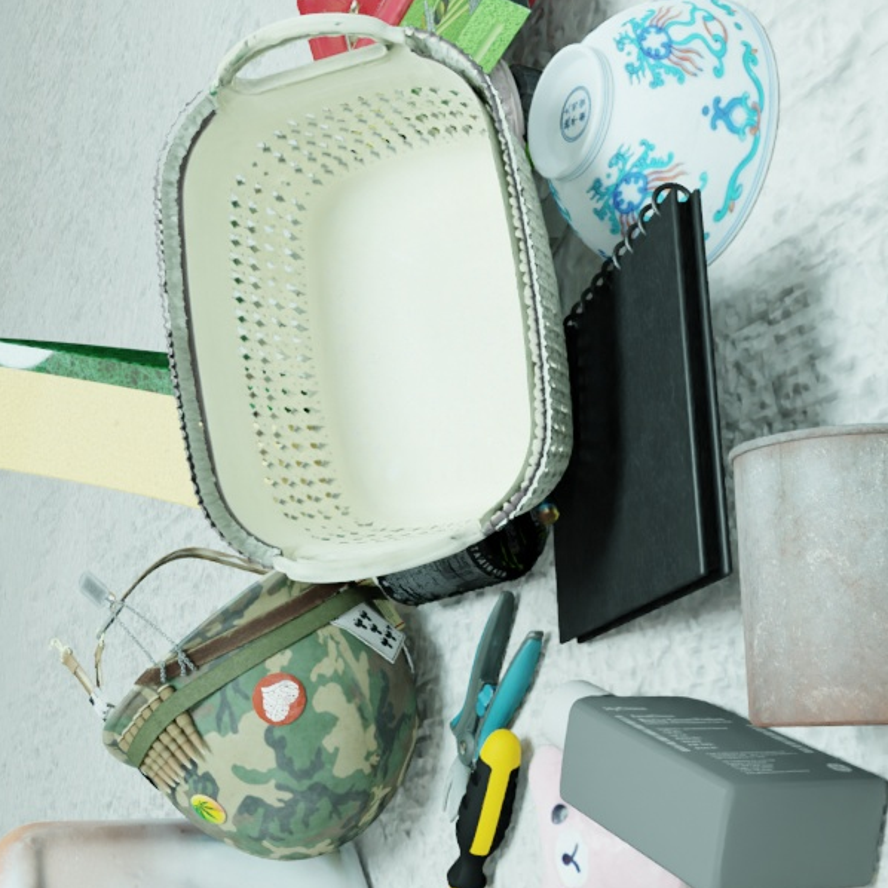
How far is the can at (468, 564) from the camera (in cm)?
81.0
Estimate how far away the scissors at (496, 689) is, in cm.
79.7
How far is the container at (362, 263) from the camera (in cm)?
66.2
